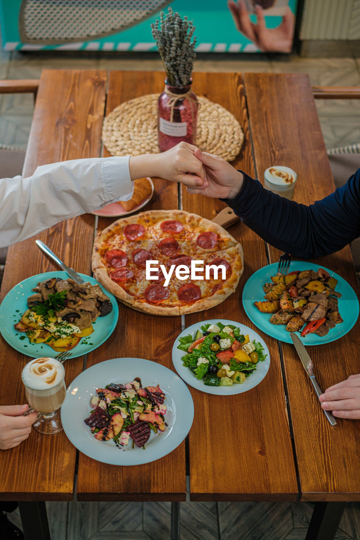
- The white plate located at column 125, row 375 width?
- Edge to edge, the white plate located at column 125, row 375 spans 0.25 m.
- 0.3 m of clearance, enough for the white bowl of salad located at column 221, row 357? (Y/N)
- Y
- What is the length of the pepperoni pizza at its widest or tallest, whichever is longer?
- Judging from the image, the pepperoni pizza is about 0.34 m long.
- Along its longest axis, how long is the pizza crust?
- Along its longest axis, the pizza crust measures 0.34 m.
